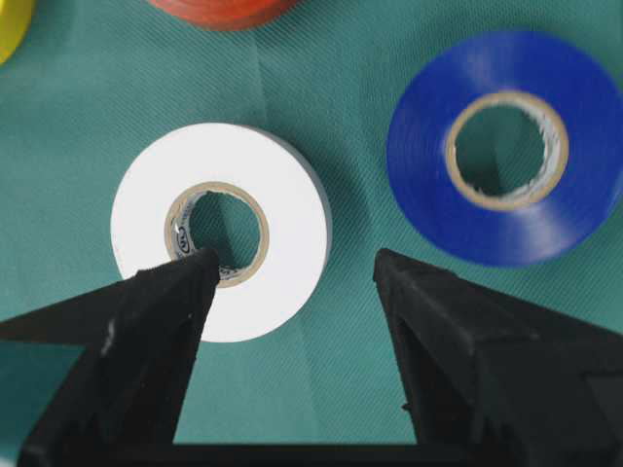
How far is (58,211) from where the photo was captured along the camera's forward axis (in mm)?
240

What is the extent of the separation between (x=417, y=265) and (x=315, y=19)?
0.386ft

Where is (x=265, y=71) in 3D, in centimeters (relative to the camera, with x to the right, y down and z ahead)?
(-1.5, -6.0, 22.1)

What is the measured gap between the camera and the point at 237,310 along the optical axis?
21.6cm

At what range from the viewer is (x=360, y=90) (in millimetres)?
218

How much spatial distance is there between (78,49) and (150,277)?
0.14 m

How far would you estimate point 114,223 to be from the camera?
21.7 centimetres

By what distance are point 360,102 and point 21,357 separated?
0.16 meters

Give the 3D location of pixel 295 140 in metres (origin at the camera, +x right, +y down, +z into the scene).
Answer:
(-0.004, -0.036, 0.223)

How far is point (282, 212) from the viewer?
0.21m

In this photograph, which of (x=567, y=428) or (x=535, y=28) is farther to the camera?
(x=535, y=28)

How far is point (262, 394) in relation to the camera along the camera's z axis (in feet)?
0.79

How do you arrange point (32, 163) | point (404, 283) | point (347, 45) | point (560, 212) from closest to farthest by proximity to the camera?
point (404, 283)
point (560, 212)
point (347, 45)
point (32, 163)

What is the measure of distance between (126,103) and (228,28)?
48 millimetres

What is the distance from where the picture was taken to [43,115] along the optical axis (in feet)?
0.77

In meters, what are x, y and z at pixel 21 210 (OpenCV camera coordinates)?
(-0.109, -0.012, 0.242)

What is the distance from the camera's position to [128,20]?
226 millimetres

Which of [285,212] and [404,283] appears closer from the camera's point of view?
[404,283]

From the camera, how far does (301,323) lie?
0.23m

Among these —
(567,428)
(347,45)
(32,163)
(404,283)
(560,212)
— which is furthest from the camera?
(32,163)

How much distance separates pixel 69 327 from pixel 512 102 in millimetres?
155

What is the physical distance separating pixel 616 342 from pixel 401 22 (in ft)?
0.50

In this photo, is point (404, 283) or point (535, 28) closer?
point (404, 283)
